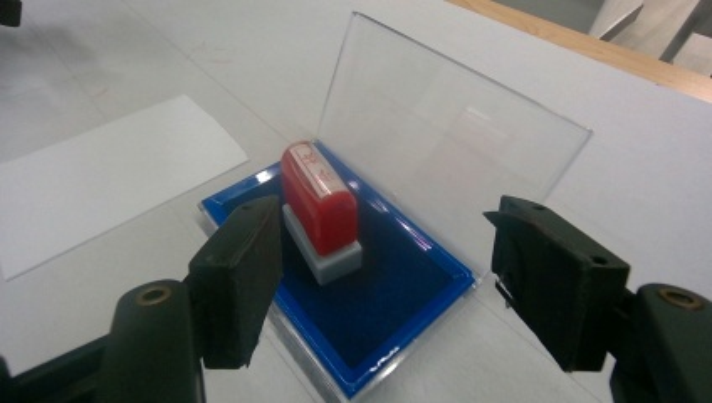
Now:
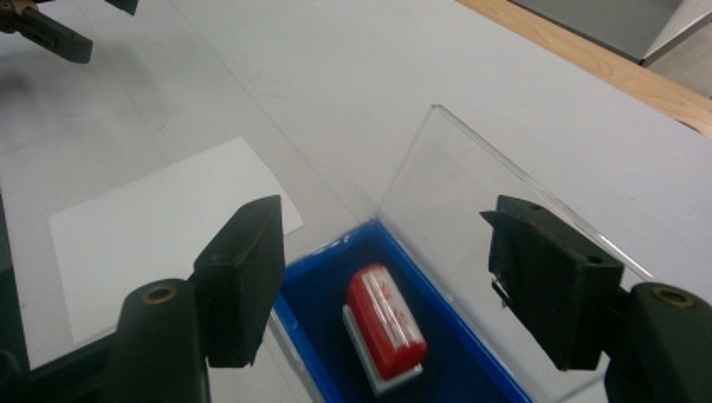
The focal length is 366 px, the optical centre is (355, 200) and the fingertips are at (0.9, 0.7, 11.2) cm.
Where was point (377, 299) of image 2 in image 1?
[304, 163]
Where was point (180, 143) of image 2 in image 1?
[122, 104]
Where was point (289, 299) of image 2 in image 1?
[226, 206]
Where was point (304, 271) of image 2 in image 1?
[245, 190]
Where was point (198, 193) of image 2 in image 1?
[142, 143]
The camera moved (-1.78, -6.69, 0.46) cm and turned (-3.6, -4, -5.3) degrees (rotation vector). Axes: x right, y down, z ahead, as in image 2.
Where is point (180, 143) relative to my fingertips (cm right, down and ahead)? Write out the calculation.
Match in image 1: (122, 104)
Lens distortion: small
With the camera's turn undone = (122, 104) rotated by (3.6, 4, 5.3) degrees = (163, 64)
Shift in y = 64 - 143 = -79 px
Pixels from centre = 64 - 200 = -136 px
Depth = (focal length * move down - pixels from centre * move ahead) / shift = (366 * (-6.69) - (-136) * 0.46) / (-79) = (-2448.54 - (-62.56)) / (-79) = -2385.98 / (-79) = 30.2 cm
Right of the camera = (x - centre x) * depth / focal length = (180 - 355) * 30.2 / 366 = -14.4 cm
Down from the camera = (y - centre y) * depth / focal length = (143 - 200) * 30.2 / 366 = -4.7 cm
From the fingertips = (right, down, depth) - fingertips = (-14.4, -4.7, 30.2) - (0.9, 0.7, 11.2) = (-15.3, -5.4, 19.0) cm
Between the fingers? no
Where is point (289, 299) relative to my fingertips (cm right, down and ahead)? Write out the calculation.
Match in image 1: (226, 206)
Lens distortion: small
With the camera's turn undone = (226, 206) rotated by (3.6, 4, 5.3) degrees = (255, 173)
Shift in y = 173 - 299 = -126 px
Pixels from centre = 173 - 200 = -27 px
Depth = (focal length * move down - pixels from centre * move ahead) / shift = (366 * (-6.69) - (-27) * 0.46) / (-126) = (-2448.54 - (-12.42)) / (-126) = -2436.12 / (-126) = 19.3 cm
Right of the camera = (x - centre x) * depth / focal length = (289 - 355) * 19.3 / 366 = -3.5 cm
Down from the camera = (y - centre y) * depth / focal length = (299 - 200) * 19.3 / 366 = 5.2 cm
From the fingertips = (right, down, depth) - fingertips = (-3.5, 5.2, 19.3) - (0.9, 0.7, 11.2) = (-4.4, 4.5, 8.1) cm
Between the fingers? no
